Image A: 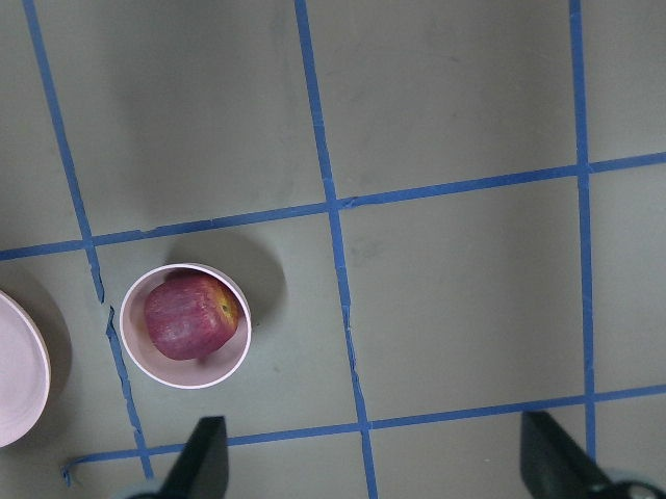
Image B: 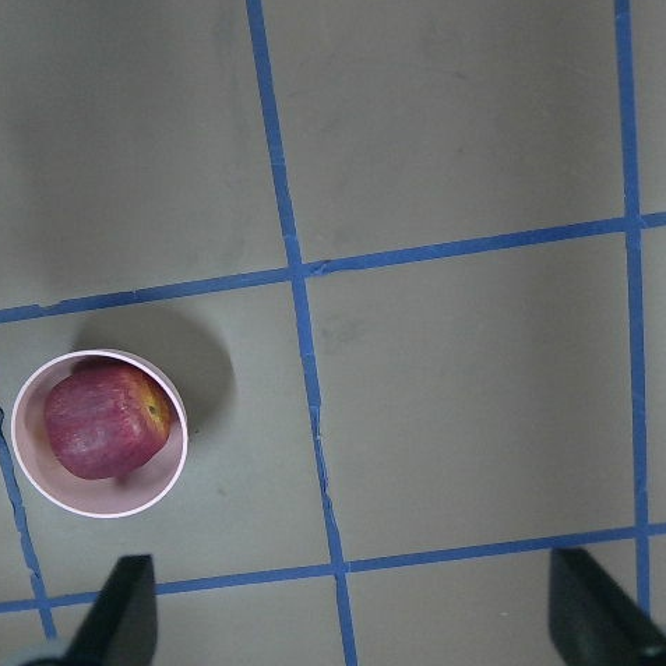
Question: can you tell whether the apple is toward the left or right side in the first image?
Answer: Left

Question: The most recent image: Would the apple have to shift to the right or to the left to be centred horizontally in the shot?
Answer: Right

